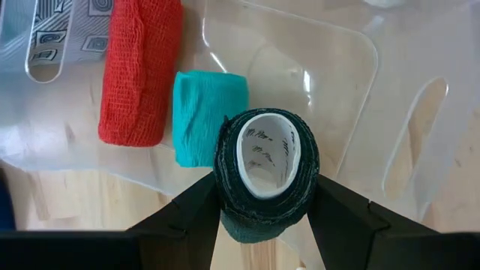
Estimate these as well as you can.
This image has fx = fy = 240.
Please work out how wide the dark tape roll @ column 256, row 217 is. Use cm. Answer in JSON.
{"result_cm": 3.8}

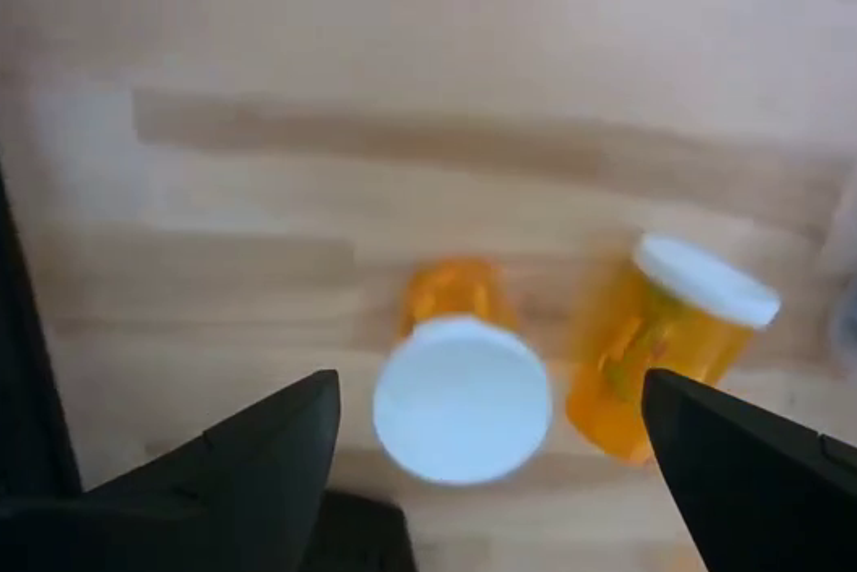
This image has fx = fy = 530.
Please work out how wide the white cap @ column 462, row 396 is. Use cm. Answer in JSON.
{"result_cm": 4.5}

